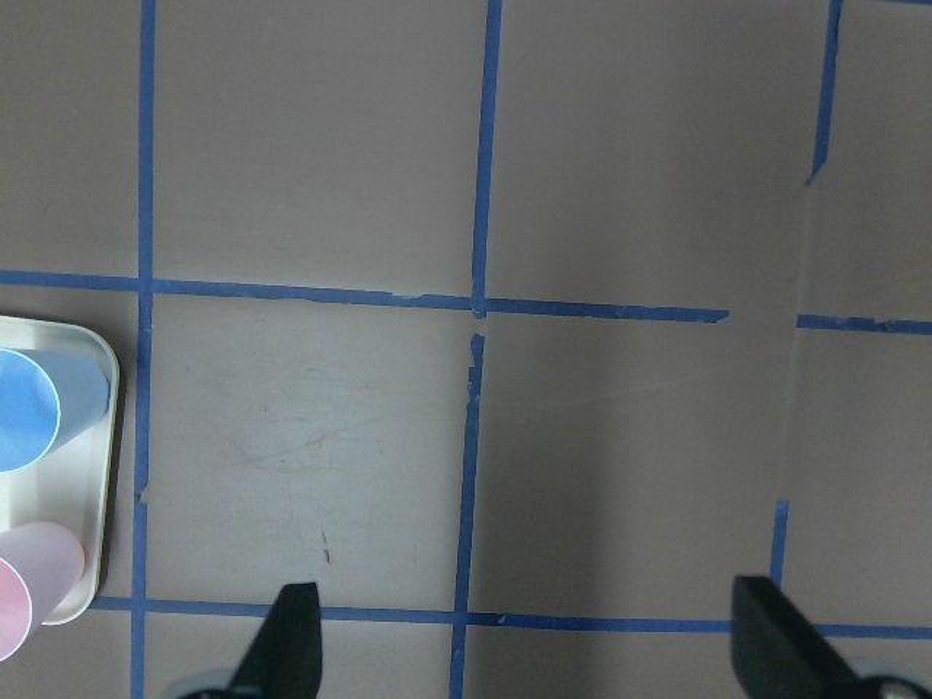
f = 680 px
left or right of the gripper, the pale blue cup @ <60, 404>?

left

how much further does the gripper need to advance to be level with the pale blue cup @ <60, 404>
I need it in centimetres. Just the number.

24.5

